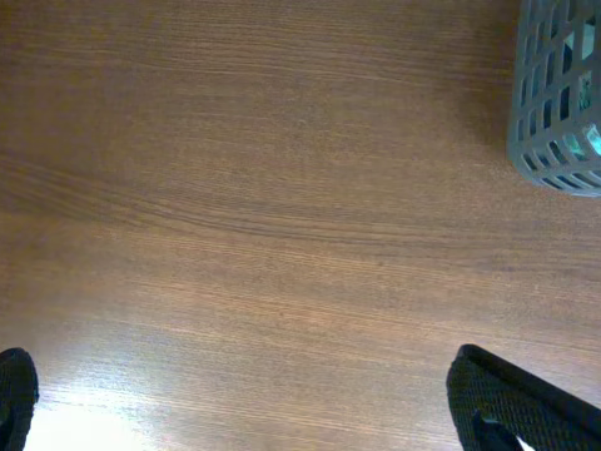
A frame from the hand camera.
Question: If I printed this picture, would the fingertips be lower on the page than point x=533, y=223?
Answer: yes

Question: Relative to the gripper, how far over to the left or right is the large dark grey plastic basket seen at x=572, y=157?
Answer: right by 212 mm

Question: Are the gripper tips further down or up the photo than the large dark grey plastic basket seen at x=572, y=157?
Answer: down

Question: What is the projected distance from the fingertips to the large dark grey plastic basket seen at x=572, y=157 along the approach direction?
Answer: 190 mm

